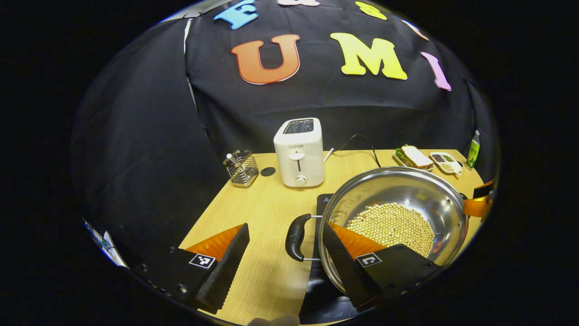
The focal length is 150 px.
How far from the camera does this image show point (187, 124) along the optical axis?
1.651ft

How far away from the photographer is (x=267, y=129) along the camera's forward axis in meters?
0.60

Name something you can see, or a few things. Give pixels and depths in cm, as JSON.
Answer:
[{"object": "white toaster", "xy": [299, 151], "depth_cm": 31.9}, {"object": "pot", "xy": [393, 213], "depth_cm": 19.3}]

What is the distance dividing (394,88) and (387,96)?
2.49 inches

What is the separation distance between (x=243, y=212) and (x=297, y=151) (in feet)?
0.69

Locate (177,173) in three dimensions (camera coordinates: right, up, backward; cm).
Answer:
(-48.2, -3.9, -48.7)

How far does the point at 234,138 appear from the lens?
635mm

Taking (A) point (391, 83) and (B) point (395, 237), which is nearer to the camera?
(B) point (395, 237)

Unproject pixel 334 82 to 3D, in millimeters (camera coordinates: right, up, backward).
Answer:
(181, 369, -458)

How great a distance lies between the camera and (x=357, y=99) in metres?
0.48

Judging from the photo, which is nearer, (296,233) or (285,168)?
(296,233)

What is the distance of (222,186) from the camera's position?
28.22 inches

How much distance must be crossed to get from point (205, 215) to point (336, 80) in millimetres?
680

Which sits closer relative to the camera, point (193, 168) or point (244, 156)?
point (244, 156)

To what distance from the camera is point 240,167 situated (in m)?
0.38

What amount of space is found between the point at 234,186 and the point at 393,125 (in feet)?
2.29

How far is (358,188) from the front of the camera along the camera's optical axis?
0.21 metres

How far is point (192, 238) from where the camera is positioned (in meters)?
0.24
